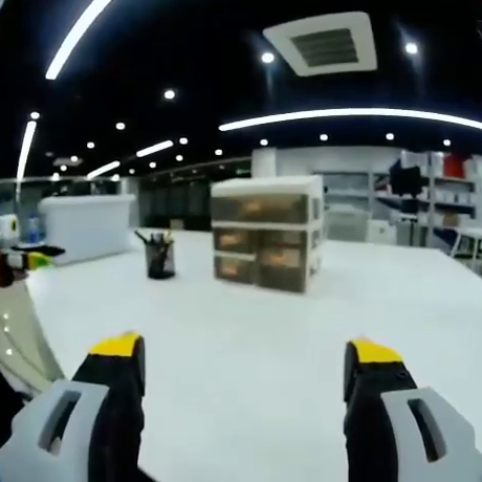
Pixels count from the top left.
What width must the gripper clear to close on the top drawer at <279, 209>, in cm? Round it. Spell it out.
five centimetres
Camera distance of the top drawer at <279, 209>, in cm? Round it. Spell it out.
forty-three centimetres
